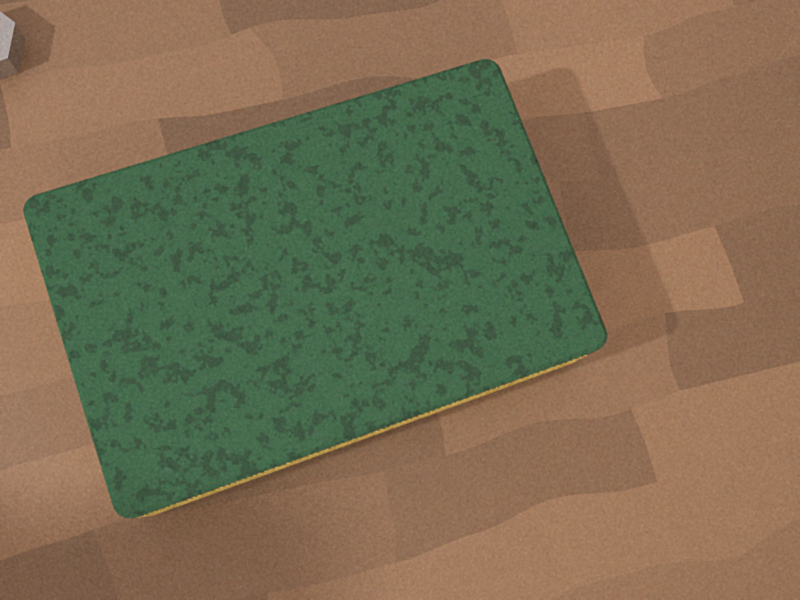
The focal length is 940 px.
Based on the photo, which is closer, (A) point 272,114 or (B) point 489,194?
(B) point 489,194

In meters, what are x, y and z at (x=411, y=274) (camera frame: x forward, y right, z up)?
(0.204, 0.002, 0.006)

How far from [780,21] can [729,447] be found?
116mm

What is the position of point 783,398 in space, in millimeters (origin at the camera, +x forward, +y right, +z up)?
(233, 95, -24)

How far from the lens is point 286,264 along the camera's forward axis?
0.664 feet

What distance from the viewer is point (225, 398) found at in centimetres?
19.5

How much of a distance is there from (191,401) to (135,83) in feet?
0.287

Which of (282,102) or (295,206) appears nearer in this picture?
(295,206)

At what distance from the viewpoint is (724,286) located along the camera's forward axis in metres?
0.238

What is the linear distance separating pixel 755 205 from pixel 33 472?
0.188 meters

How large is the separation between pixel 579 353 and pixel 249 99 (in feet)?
0.339

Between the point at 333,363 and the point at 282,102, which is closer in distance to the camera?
the point at 333,363

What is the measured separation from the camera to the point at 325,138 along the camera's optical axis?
20.9 cm

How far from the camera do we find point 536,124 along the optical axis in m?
0.242

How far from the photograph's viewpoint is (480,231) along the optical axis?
208mm

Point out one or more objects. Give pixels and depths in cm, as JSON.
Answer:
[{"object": "sponge", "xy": [308, 285], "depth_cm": 20.2}]

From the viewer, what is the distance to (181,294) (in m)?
0.199

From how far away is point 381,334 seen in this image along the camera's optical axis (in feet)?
0.660
